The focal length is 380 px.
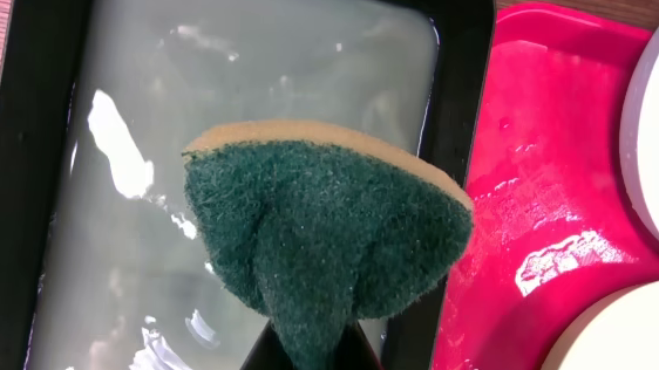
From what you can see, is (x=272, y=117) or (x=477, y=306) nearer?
(x=272, y=117)

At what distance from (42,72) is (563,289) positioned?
11.16 inches

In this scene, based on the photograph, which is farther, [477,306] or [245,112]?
[477,306]

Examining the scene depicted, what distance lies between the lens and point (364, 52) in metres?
0.20

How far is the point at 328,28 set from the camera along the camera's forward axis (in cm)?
19.5

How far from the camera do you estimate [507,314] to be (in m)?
0.22

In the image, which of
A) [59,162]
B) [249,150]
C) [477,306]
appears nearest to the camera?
[249,150]

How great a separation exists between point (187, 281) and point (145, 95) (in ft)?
0.31

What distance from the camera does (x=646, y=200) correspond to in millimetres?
203

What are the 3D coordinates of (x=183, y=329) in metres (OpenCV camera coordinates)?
(-0.073, 0.072, 0.185)

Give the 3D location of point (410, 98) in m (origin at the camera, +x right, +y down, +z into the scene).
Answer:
(0.043, -0.045, 0.203)

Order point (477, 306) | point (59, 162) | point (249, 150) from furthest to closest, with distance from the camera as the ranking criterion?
point (477, 306), point (59, 162), point (249, 150)

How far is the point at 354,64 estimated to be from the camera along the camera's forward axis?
19.8cm

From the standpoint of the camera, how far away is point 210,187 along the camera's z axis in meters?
0.07

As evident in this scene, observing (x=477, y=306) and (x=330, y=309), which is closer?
(x=330, y=309)

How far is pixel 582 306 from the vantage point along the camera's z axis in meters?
0.22

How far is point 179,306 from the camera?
0.18 meters

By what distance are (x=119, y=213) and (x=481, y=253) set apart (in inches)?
7.50

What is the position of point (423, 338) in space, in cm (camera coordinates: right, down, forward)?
(4.3, 7.0, 17.4)

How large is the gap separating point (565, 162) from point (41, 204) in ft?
0.89

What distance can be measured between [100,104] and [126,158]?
0.03 meters

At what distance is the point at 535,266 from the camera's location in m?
0.22

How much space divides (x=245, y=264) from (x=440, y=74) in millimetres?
163
